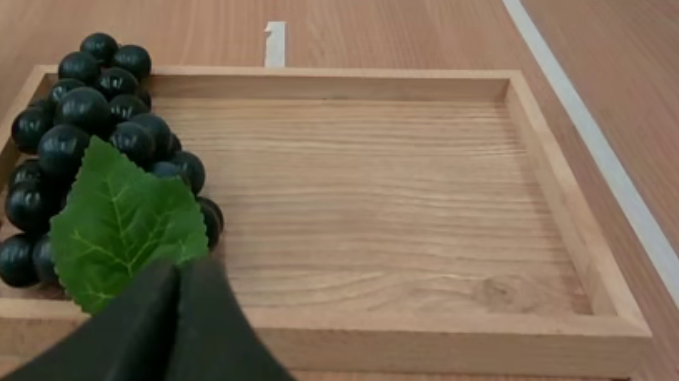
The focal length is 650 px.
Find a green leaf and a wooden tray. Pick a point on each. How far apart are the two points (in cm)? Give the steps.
Green leaf: pixel (123, 220), depth ≈ 22.1 cm
Wooden tray: pixel (411, 230), depth ≈ 27.2 cm
Offset across the image ≈ 11.1 cm
Depth offset = 27.2 − 22.1 = 5.1 cm
Distance = √(offset across the image² + depth offset²) = √(11.1² + 5.1²) = 12.2 cm
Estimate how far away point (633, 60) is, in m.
0.39
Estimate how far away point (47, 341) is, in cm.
22.9
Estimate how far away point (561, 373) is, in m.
0.22
